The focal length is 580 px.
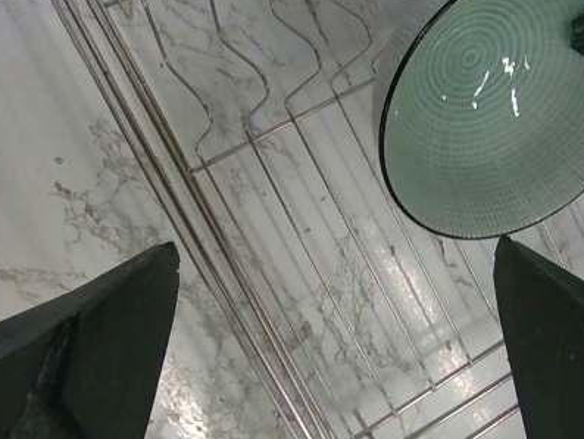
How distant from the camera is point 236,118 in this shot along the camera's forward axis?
37.3 centimetres

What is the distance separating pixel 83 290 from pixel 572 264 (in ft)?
1.261

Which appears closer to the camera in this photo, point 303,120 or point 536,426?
point 536,426

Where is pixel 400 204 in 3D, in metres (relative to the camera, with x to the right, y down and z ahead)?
(0.039, -0.006, 0.206)

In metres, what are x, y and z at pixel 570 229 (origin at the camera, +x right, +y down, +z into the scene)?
(0.203, 0.007, 0.407)

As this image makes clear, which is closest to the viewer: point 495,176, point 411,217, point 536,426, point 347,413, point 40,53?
point 536,426

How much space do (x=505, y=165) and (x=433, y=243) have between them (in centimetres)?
16.2

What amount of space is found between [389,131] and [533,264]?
3.78 inches

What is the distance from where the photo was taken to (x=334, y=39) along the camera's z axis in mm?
380

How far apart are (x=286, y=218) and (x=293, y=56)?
0.107 m

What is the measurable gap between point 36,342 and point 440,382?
35.1 cm

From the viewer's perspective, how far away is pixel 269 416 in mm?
382

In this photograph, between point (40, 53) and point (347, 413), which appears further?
point (347, 413)

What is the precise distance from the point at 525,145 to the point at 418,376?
0.210m

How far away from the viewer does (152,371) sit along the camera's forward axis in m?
0.134

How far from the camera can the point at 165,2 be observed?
0.365m

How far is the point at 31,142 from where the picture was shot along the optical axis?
357mm

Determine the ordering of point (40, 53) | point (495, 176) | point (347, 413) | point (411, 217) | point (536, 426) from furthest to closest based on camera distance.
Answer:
point (347, 413)
point (40, 53)
point (495, 176)
point (411, 217)
point (536, 426)

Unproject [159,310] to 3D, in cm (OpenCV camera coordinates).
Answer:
(-3.0, 2.1, 13.8)

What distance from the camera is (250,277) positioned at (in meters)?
0.378

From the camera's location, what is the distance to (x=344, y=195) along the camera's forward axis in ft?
1.260

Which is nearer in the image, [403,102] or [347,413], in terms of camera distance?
[403,102]

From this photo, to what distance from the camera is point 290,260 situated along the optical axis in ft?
1.249
